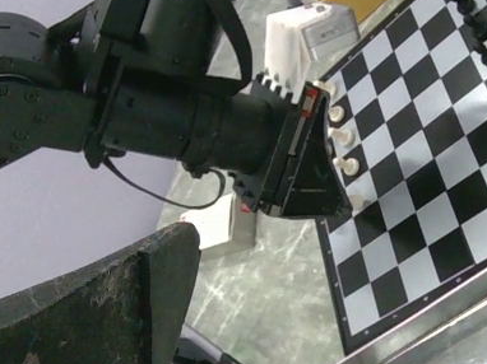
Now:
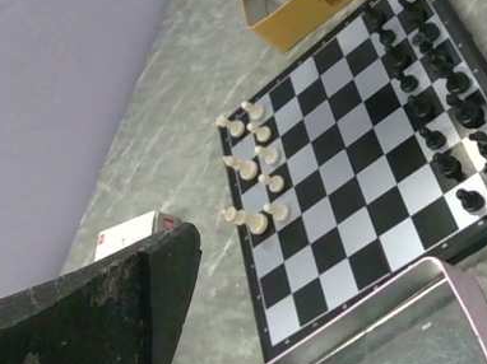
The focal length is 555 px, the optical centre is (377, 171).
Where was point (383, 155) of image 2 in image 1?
[463, 136]
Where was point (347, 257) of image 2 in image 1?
[427, 246]
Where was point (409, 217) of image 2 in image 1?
out of view
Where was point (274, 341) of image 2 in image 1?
[353, 331]
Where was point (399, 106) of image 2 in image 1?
[481, 82]
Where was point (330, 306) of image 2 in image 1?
[410, 297]
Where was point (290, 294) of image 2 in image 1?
[368, 283]
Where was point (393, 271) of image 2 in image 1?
[476, 263]
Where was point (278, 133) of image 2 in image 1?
[352, 112]
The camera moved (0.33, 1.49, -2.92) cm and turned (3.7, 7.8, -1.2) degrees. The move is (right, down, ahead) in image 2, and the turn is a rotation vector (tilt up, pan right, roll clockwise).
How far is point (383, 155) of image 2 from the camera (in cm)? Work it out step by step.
Match in image 1: (463, 136)
Lens distortion: small
With the camera's turn undone = (463, 136) rotated by (-3.7, -7.8, 1.2) degrees = (387, 173)
Disparity in y = 173 − 155 = 18 px
Pixels from centre = 173 − 171 = 2 px
Depth = (focal length × move down − pixels from centre × move ahead) ÷ disparity = (555 × 1.49 − 2 × (-2.92)) ÷ 18 = (826.95 − (-5.84)) ÷ 18 = 832.79 ÷ 18 = 46.3 cm
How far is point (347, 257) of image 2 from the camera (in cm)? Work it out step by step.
Match in image 1: (427, 246)
Lens distortion: small
With the camera's turn undone = (427, 246) rotated by (-3.7, -7.8, 1.2) degrees = (349, 283)
Disparity in y = 283 − 257 = 26 px
Pixels from centre = 283 − 171 = 112 px
Depth = (focal length × move down − pixels from centre × move ahead) ÷ disparity = (555 × 1.49 − 112 × (-2.92)) ÷ 26 = (826.95 − (-327.04)) ÷ 26 = 1153.99 ÷ 26 = 44.4 cm
